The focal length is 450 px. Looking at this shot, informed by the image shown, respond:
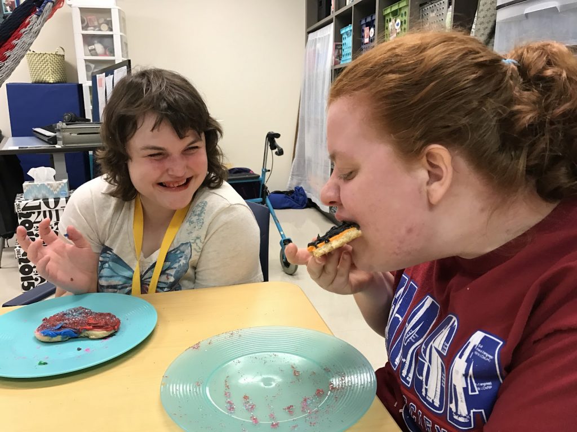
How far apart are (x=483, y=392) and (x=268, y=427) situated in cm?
34

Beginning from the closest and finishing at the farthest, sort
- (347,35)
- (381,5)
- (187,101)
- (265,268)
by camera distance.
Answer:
1. (187,101)
2. (265,268)
3. (381,5)
4. (347,35)

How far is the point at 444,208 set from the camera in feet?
2.28

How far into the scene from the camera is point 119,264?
1361mm

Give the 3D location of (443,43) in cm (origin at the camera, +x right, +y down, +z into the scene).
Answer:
(24, -27, 69)

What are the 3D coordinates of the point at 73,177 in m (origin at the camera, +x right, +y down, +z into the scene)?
(-2.12, -0.38, 4.40)

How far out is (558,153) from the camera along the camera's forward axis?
666mm

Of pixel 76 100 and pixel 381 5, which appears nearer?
pixel 381 5

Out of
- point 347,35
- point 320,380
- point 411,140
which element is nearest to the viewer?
point 411,140

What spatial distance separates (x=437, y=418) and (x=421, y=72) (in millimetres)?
577

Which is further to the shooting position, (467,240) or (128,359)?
(128,359)

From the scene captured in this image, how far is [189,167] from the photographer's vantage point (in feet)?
4.33

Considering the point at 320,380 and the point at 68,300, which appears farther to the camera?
the point at 68,300

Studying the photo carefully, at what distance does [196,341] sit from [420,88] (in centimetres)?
68

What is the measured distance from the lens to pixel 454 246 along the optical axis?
2.40ft

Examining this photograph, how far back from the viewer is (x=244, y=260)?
1.37m

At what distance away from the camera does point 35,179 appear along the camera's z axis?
2828mm

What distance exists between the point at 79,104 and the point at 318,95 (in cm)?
231

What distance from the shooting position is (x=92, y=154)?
3.54 metres

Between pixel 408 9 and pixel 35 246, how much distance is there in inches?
106

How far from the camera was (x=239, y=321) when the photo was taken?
104 centimetres

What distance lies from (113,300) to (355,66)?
81cm

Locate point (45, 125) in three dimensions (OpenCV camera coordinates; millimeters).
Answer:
(-2280, -853, 4188)
